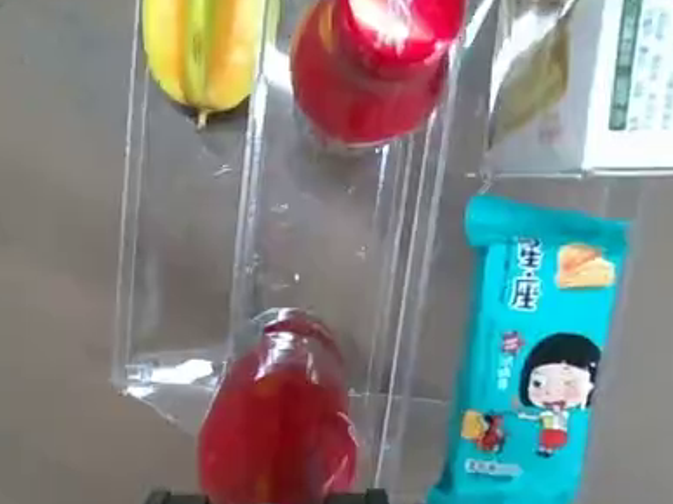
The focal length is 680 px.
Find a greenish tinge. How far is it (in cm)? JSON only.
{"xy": [206, 0], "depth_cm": 32.4}
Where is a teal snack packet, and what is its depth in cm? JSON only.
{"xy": [529, 360], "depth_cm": 23.5}
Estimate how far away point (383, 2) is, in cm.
14.3
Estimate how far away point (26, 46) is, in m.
0.390
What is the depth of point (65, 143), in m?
0.401
